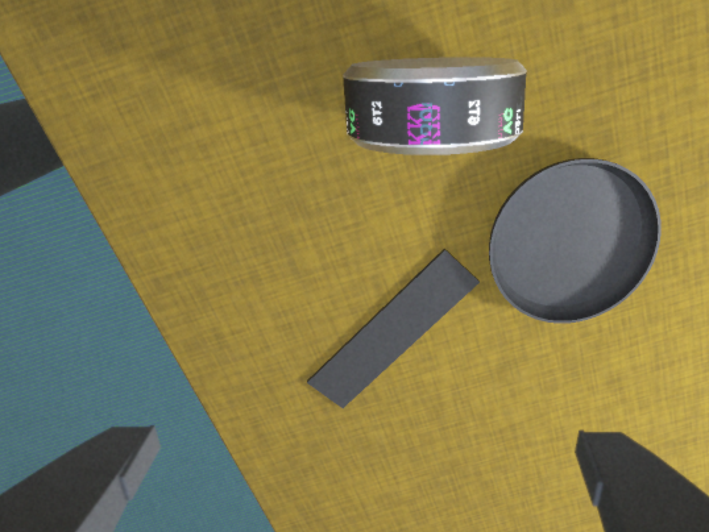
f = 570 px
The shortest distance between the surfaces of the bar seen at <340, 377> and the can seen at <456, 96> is 74 mm.
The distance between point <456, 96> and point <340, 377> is 212 mm.
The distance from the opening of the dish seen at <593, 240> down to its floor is 12 mm.
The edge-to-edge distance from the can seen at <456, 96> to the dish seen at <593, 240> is 38 mm.
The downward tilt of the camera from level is 68 degrees.
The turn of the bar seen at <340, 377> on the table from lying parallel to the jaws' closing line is 46 degrees.
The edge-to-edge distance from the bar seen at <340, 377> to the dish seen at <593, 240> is 11 mm.
